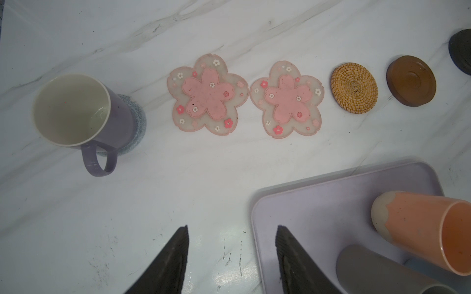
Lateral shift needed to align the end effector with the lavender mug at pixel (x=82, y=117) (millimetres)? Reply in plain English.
The lateral offset of the lavender mug at pixel (x=82, y=117) from the gripper fingertips is 236 mm to the left.

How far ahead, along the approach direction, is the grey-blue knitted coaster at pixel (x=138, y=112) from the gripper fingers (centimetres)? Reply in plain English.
The fingertips would come level with the grey-blue knitted coaster at pixel (x=138, y=112) after a forward move of 22.3 cm.

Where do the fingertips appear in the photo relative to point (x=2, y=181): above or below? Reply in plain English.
The fingertips appear below point (x=2, y=181) in the photo.

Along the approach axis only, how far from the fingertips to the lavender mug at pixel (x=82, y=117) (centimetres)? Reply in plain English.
The along-axis distance from the fingertips to the lavender mug at pixel (x=82, y=117) works out to 18.5 cm.

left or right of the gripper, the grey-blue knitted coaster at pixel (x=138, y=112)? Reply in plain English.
In this image, the grey-blue knitted coaster at pixel (x=138, y=112) sits on the gripper's left.

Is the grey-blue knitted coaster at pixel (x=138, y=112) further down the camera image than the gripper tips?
No.

